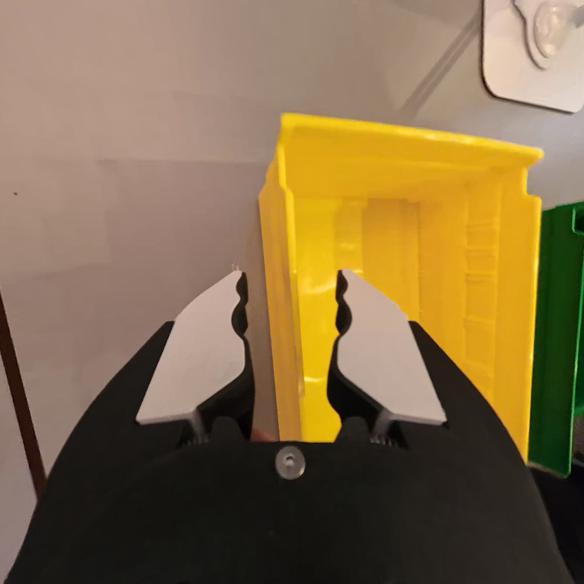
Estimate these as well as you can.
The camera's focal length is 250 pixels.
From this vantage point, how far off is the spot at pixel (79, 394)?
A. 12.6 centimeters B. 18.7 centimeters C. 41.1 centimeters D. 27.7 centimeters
B. 18.7 centimeters
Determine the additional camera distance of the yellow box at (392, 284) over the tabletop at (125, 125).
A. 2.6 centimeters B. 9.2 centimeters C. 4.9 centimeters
B. 9.2 centimeters
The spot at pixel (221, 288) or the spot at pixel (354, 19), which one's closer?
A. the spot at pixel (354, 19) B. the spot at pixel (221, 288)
B. the spot at pixel (221, 288)
